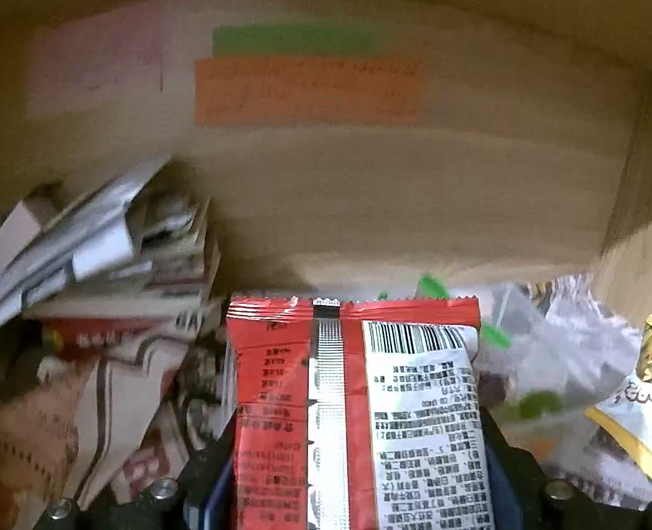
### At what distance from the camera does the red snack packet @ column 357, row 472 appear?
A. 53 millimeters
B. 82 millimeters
B

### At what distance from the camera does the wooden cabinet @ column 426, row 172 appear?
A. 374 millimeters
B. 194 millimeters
A

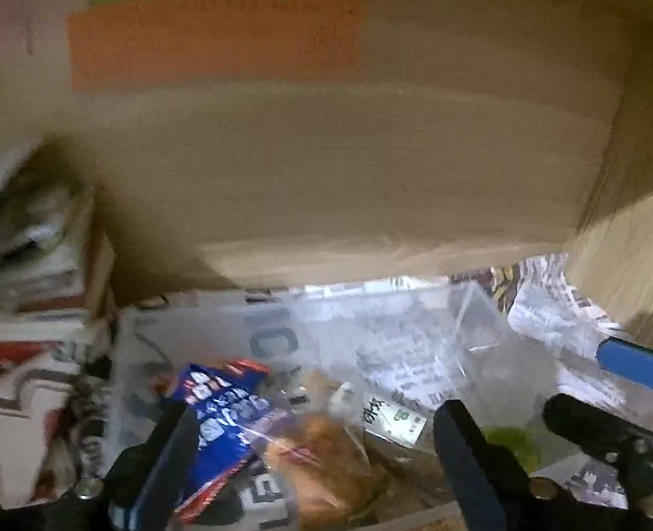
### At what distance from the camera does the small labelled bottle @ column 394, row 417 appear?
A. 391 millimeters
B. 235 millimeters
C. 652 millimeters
B

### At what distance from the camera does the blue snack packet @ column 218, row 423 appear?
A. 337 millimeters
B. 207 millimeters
B

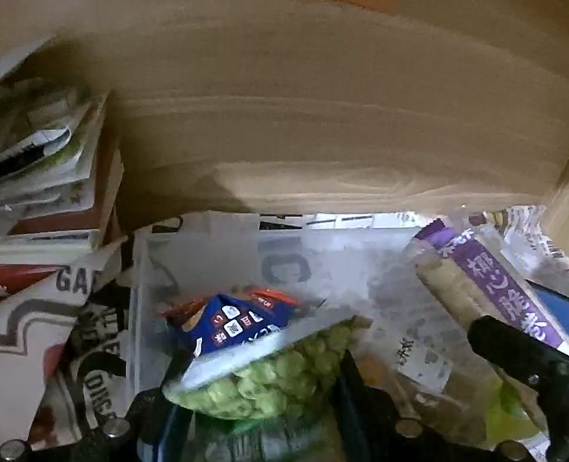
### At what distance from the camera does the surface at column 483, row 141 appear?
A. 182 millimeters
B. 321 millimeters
B

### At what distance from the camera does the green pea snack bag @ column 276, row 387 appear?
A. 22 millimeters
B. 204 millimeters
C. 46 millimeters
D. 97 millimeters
D

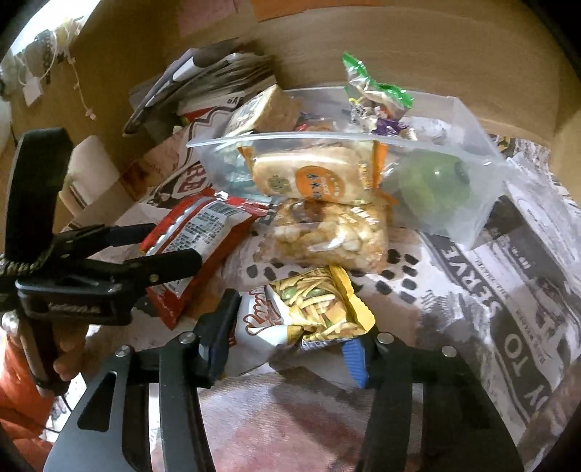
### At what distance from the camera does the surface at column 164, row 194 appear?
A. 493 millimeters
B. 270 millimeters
B

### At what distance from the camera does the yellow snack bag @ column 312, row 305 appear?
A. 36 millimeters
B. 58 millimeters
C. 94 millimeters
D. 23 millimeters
C

